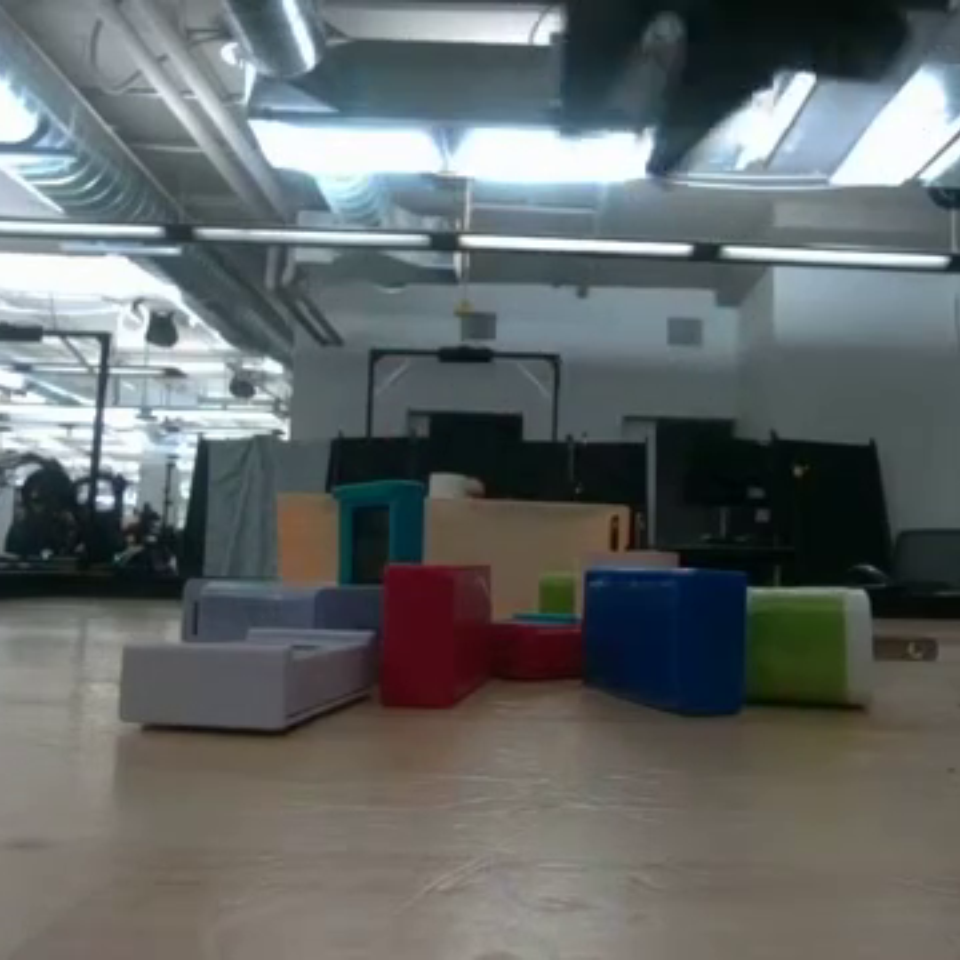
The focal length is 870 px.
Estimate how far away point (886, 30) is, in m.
0.307
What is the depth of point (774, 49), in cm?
28.5
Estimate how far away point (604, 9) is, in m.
0.255
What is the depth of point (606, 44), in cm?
25.6
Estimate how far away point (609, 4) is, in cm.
25.3
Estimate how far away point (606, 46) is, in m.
0.256
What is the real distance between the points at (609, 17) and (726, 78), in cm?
5.8
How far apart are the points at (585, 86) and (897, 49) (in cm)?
13.1
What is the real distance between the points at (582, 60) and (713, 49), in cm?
6.2
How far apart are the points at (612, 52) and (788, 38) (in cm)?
6.8
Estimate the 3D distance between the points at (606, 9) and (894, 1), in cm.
11.9
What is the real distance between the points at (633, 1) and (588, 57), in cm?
2.1
